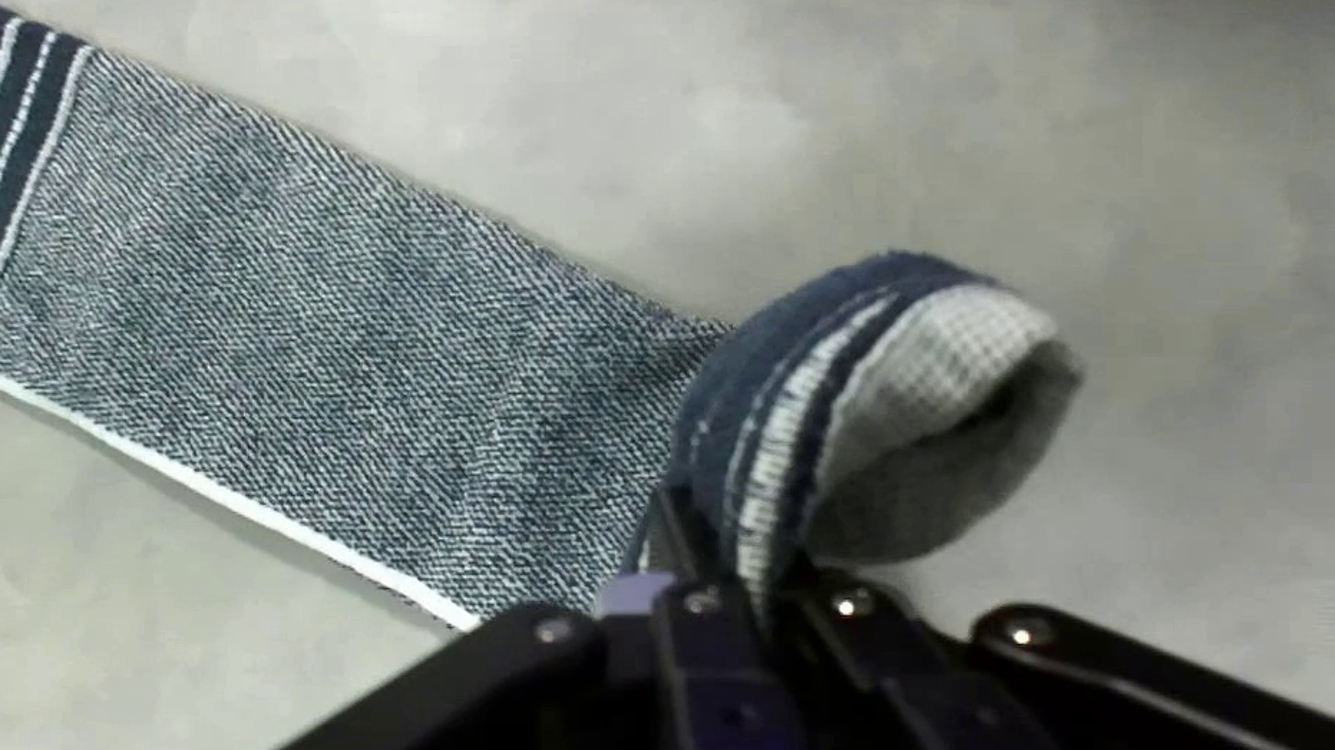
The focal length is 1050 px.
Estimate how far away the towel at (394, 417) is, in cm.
41.5
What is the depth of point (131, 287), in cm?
44.4
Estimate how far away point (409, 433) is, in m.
0.41
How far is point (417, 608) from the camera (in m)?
0.42
